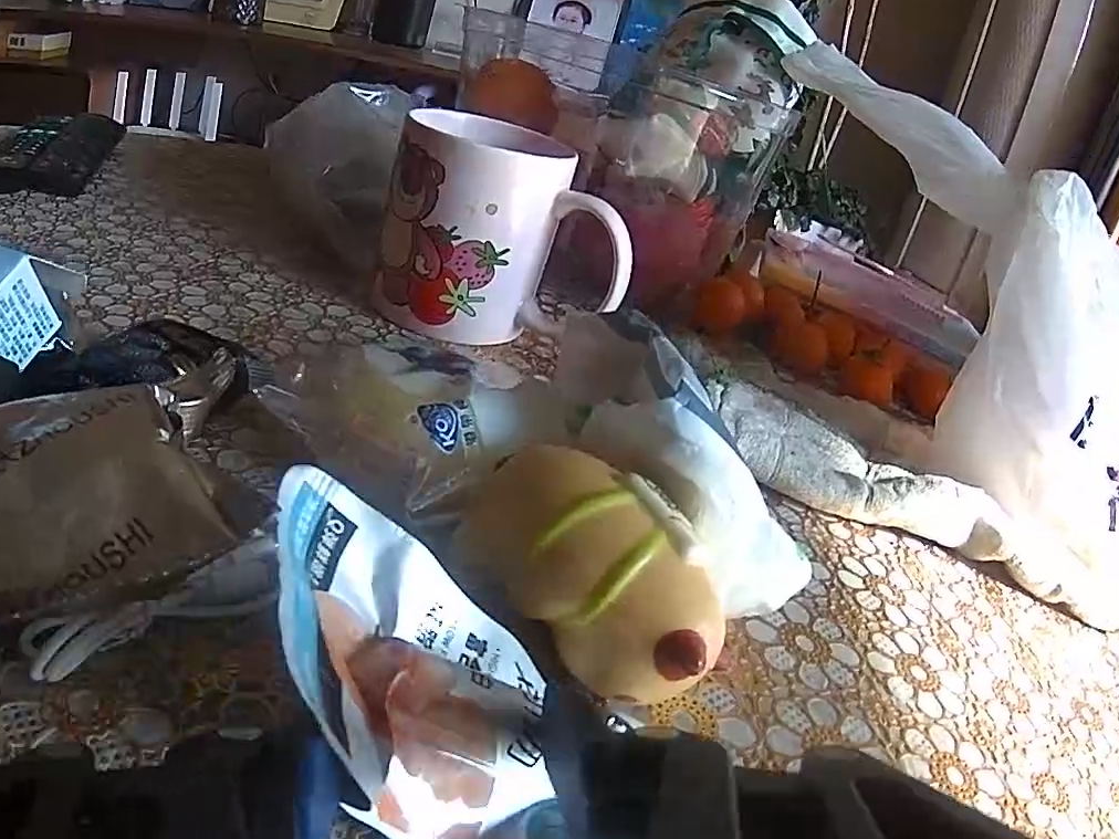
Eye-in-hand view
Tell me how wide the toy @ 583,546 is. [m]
It's about 0.042 m across.
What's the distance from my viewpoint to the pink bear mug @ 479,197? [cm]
33.0 cm or so.
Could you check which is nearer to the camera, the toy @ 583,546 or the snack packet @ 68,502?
Looks like the snack packet.
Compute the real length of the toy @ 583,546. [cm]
Probably 7.4 cm.
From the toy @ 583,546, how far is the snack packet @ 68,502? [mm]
About 117 mm, straight-line.
